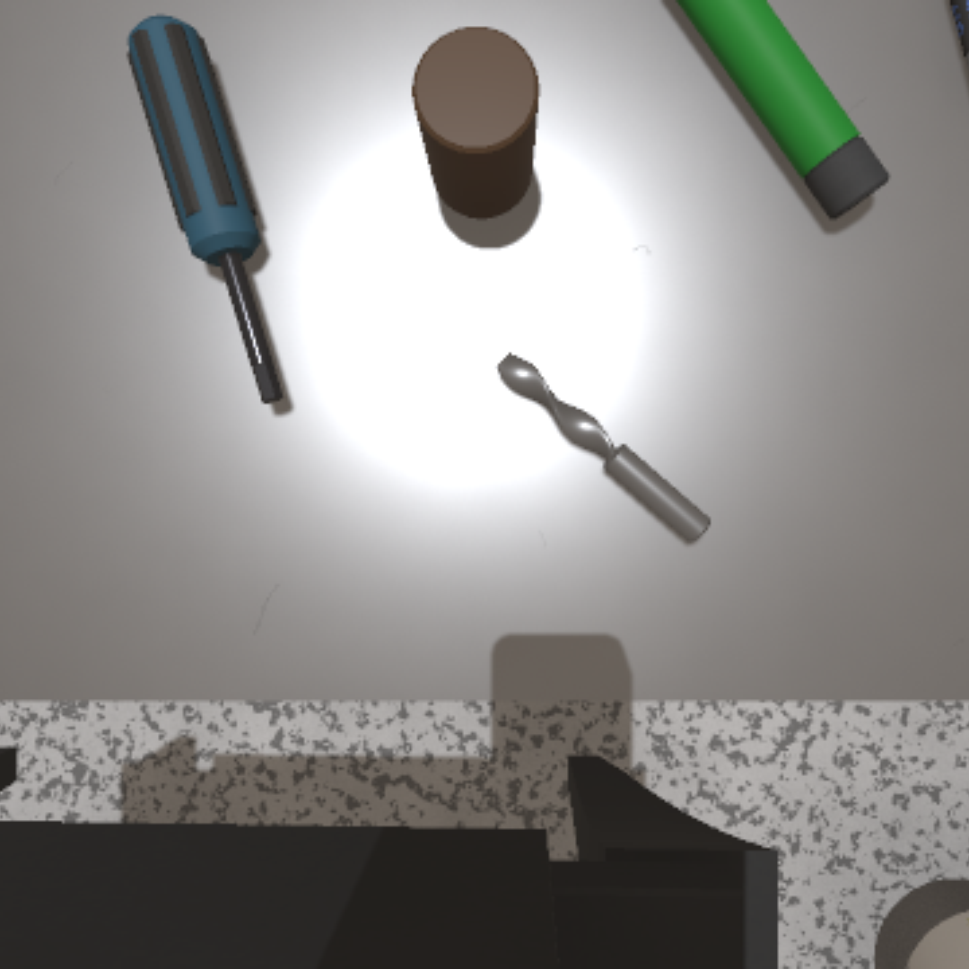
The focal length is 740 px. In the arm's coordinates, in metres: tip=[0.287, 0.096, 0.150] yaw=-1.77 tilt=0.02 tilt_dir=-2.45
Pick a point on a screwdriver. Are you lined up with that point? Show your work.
Screwdriver: at (203, 168)
Spot straight below the gripper: (373, 656)
Offset right in the picture ≈ -0.042 m
Offset up in the picture ≈ 0.132 m
Picture right, in the arm's axes = (cos(yaw), sin(yaw)) = (cos(-1.77), sin(-1.77)) = (-0.198, -0.980)
Picture up, in the arm's axes = (-sin(yaw), cos(yaw)) = (0.980, -0.198)
Move = offset right * picture right + offset up * picture up = -0.042 * (-0.198, -0.980) + 0.132 * (0.980, -0.198) = (0.138, 0.015) m
Target = tip + move = (0.287, 0.096) + (0.138, 0.015) = (0.425, 0.111) m
Length of the move = sqrt(0.138^2 + 0.015^2) = 0.139 m
Lined up (within 0.02 m)? 0.139 >= 0.02, so no
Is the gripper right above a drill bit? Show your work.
Drill bit: at (601, 445)
Spot straight below the gripper: (373, 656)
Offset right in the picture ≈ 0.064 m
Offset up in the picture ≈ 0.061 m
Picture right, in the arm's axes = (cos(yaw), sin(yaw)) = (cos(-1.77), sin(-1.77)) = (-0.198, -0.980)
Picture up, in the arm's axes = (-sin(yaw), cos(yaw)) = (0.980, -0.198)
Move = offset right * picture right + offset up * picture up = 0.064 * (-0.198, -0.980) + 0.061 * (0.980, -0.198) = (0.047, -0.075) m
Target = tip + move = (0.287, 0.096) + (0.047, -0.075) = (0.334, 0.021) m
Length of the move = sqrt(0.047^2 + (-0.075)^2) = 0.089 m
Lined up (within 0.02 m)? 0.089 >= 0.02, so no
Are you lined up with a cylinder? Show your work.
Cylinder: at (477, 119)
Spot straight below the gripper: (373, 656)
Offset right in the picture ≈ 0.031 m
Offset up in the picture ≈ 0.133 m
Picture right, in the arm's axes = (cos(yaw), sin(yaw)) = (cos(-1.77), sin(-1.77)) = (-0.198, -0.980)
Picture up, in the arm's axes = (-sin(yaw), cos(yaw)) = (0.980, -0.198)
Move = offset right * picture right + offset up * picture up = 0.031 * (-0.198, -0.980) + 0.133 * (0.980, -0.198) = (0.124, -0.057) m
Target = tip + move = (0.287, 0.096) + (0.124, -0.057) = (0.411, 0.039) m
Length of the move = sqrt(0.124^2 + (-0.057)^2) = 0.136 m
Lined up (within 0.02 m)? 0.136 >= 0.02, so no
